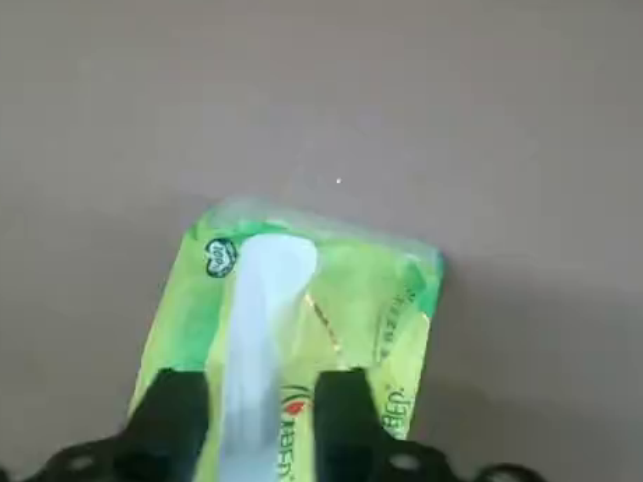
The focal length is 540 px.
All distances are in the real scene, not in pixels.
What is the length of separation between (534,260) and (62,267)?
0.222 meters

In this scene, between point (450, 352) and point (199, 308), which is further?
point (450, 352)

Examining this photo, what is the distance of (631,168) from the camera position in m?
0.240

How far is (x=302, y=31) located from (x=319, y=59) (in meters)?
0.016

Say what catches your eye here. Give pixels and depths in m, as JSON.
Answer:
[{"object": "green tissue pack", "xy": [376, 302], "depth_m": 0.192}, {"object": "white tissue", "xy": [266, 302], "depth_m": 0.183}]

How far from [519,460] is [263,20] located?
9.13 inches

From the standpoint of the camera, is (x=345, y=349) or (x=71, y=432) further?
(x=71, y=432)

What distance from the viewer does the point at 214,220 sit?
0.673 ft

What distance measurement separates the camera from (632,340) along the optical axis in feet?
0.788

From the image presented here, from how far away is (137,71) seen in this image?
0.257 m

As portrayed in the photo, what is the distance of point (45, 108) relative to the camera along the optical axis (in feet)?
0.856

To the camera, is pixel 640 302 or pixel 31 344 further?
pixel 31 344

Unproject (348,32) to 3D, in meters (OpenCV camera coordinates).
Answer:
(0.012, -0.097, 0.250)

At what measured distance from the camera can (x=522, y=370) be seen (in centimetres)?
24.3

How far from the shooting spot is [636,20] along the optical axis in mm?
240

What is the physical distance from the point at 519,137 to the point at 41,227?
0.758 ft

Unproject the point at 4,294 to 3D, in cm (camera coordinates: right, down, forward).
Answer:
(-15.8, 2.7, 26.2)

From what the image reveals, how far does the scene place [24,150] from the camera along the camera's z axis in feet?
0.858
